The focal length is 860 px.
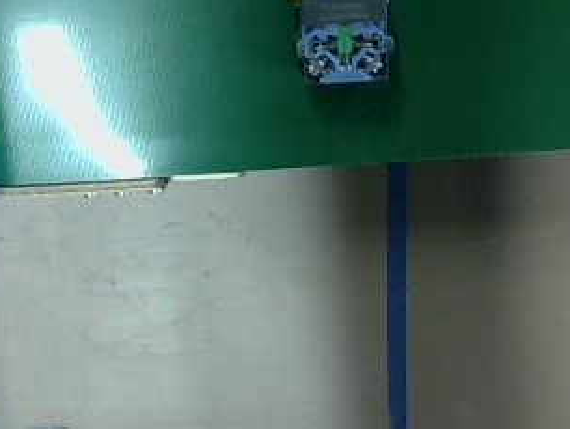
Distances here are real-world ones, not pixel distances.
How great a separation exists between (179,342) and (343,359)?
8.9cm

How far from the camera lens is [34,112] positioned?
364mm

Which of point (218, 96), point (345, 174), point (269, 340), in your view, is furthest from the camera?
point (269, 340)

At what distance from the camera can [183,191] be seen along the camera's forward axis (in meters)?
0.447

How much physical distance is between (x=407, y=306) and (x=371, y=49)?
0.580ft

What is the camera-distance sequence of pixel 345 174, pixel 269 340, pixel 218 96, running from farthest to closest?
pixel 269 340 → pixel 345 174 → pixel 218 96

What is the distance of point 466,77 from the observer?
0.361 meters

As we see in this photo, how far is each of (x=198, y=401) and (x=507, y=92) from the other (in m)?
0.243

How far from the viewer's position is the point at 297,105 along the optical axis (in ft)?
1.194

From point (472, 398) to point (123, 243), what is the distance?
0.684ft

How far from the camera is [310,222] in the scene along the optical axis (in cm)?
45.4

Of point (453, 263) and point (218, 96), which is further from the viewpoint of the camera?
point (453, 263)

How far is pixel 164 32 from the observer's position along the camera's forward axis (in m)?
0.354

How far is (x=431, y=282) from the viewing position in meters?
0.465

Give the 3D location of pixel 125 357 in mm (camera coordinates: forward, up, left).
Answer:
(477, -77, 86)

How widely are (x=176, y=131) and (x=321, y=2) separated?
0.274 feet

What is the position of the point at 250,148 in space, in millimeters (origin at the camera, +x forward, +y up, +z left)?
(369, 28, 15)

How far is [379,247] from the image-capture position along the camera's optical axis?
458 mm

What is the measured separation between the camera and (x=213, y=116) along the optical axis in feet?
1.198

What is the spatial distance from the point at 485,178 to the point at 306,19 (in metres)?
0.157

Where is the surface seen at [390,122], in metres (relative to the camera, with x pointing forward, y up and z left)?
(0.366, 0.039, -0.045)

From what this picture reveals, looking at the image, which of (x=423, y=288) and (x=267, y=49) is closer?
(x=267, y=49)

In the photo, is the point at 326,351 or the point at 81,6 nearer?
the point at 81,6
